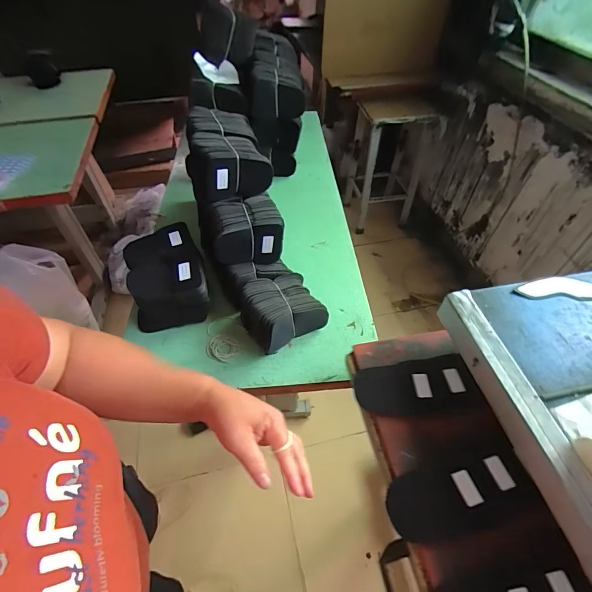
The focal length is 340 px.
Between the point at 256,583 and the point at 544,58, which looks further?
the point at 544,58

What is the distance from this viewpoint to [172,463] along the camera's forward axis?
47.58 inches

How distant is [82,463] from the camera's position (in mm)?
267

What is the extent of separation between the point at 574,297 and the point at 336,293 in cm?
42.3

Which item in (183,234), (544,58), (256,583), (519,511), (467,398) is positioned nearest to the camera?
(519,511)

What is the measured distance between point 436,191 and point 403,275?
511 millimetres

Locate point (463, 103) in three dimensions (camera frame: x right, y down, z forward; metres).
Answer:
(0.736, -0.845, 1.501)

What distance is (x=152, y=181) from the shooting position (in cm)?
207.6

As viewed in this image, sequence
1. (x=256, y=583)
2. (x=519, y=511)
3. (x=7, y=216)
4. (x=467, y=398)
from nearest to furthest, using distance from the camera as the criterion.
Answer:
(x=519, y=511) → (x=467, y=398) → (x=256, y=583) → (x=7, y=216)

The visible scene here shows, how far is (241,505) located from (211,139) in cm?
113.3

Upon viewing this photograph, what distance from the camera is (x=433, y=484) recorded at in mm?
468

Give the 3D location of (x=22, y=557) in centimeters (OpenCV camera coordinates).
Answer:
(-16.8, 16.0, 20.9)

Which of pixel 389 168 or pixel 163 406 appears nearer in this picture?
pixel 163 406

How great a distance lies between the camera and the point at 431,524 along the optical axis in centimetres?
43.9

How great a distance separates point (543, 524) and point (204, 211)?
0.74 metres

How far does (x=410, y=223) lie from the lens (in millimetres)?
1973

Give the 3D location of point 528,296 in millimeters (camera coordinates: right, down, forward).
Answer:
(363, 0, 533)

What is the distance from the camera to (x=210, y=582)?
1030 mm

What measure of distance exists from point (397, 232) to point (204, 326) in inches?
62.67

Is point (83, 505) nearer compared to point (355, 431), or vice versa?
point (83, 505)

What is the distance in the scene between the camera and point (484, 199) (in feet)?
5.03

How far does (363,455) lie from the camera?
1226 mm

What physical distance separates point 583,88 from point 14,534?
161.2cm
